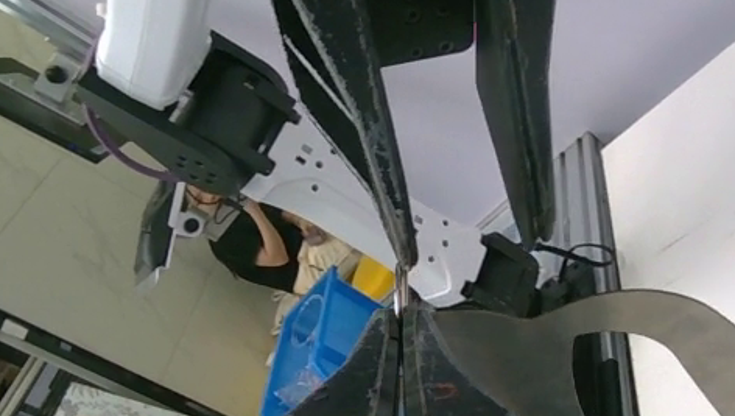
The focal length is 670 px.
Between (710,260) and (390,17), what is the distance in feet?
1.417

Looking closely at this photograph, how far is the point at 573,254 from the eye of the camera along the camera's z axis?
0.672 meters

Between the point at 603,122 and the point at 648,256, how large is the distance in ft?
0.866

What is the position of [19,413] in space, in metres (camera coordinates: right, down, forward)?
(-1.284, 0.763, 2.523)

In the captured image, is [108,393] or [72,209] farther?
[72,209]

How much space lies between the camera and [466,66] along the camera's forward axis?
31.45 inches

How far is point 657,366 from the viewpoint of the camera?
0.515m

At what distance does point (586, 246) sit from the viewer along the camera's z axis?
679 millimetres

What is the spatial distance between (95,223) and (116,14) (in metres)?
2.708

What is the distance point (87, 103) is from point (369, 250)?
9.56 inches

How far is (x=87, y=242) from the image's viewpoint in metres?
2.841

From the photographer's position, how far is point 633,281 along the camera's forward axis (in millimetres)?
596

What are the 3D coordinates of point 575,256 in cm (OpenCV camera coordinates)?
(21.3, 4.9, 67.2)

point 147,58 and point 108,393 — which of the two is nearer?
point 147,58

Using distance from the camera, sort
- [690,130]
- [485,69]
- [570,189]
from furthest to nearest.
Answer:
[570,189]
[690,130]
[485,69]

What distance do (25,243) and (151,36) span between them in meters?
2.617

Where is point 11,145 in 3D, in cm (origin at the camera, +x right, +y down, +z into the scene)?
(-147.3, -25.6, 289.1)

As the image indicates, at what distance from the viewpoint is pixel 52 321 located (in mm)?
2611

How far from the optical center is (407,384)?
3.91 inches

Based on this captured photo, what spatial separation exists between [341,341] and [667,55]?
1.832ft

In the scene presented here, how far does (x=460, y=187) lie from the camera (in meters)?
0.945

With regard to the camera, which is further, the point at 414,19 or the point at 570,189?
the point at 570,189

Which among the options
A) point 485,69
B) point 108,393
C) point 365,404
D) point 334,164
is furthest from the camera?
point 108,393
